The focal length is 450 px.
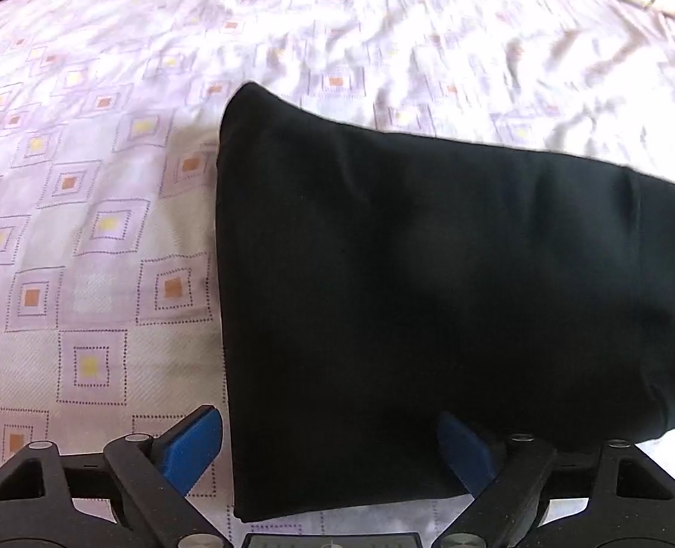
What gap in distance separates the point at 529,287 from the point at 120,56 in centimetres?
36.1

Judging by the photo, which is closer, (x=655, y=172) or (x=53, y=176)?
(x=53, y=176)

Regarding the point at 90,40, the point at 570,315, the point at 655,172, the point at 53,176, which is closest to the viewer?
the point at 570,315

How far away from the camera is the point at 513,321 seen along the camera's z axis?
0.17 meters

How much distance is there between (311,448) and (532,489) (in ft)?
0.30

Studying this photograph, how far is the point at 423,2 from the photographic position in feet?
1.31

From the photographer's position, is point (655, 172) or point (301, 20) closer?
point (655, 172)

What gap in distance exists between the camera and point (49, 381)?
185 mm

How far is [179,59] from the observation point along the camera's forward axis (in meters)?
0.31

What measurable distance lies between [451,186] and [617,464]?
6.18 inches

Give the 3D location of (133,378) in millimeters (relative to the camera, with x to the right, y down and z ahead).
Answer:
(-97, 48, 190)

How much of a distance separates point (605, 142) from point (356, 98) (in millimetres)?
202

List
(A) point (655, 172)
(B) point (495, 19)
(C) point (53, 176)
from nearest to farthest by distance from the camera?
1. (C) point (53, 176)
2. (A) point (655, 172)
3. (B) point (495, 19)

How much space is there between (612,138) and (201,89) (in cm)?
32.5

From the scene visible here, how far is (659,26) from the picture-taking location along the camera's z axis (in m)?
0.51

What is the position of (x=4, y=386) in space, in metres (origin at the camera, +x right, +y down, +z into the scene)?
(-0.177, 0.055, 0.181)

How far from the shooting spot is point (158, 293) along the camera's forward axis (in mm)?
211

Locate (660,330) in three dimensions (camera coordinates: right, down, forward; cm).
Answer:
(16.1, 2.4, 17.7)

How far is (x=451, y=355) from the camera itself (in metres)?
0.17

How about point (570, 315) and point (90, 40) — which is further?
point (90, 40)

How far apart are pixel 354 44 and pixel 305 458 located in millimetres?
316

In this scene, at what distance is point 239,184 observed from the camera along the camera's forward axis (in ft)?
0.69

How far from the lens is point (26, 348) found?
7.53 inches
